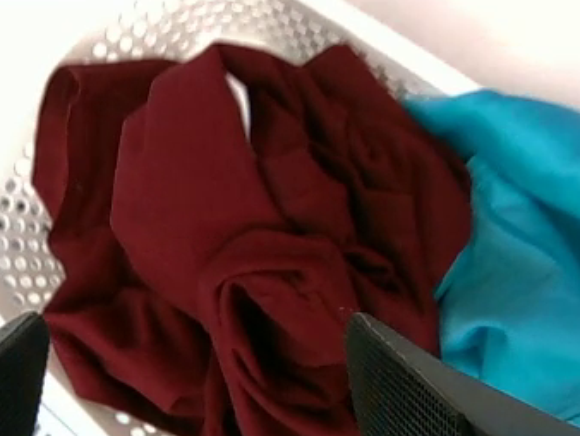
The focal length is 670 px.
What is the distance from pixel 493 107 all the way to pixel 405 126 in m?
0.04

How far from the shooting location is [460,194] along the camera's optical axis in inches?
12.12

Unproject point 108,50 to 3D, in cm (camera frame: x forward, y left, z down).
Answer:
(36.7, 10.1, -9.3)

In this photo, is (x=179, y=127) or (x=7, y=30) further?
(x=7, y=30)

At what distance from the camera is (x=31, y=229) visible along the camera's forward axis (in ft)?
1.29

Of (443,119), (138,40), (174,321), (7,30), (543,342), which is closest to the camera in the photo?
(543,342)

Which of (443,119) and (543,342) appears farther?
(443,119)

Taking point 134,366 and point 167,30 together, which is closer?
point 134,366

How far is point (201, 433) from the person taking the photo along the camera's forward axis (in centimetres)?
32.8

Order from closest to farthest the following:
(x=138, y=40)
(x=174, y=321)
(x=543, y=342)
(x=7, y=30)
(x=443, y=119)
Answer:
(x=543, y=342)
(x=443, y=119)
(x=174, y=321)
(x=138, y=40)
(x=7, y=30)

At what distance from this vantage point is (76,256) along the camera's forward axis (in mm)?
402

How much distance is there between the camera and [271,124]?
0.28 metres

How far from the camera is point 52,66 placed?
35.2 centimetres

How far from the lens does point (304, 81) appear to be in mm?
306

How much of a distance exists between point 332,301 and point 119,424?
0.483 ft

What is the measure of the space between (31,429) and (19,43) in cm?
39.9

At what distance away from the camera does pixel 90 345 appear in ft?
1.10

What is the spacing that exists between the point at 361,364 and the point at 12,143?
11.27 inches

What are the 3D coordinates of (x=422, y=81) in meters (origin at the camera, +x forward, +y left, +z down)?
(0.308, -0.058, -0.060)

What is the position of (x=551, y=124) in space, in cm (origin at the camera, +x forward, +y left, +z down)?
(28.5, -10.4, -3.7)

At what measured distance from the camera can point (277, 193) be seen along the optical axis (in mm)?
276

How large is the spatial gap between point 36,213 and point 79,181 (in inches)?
1.50

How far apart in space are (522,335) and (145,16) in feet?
0.82
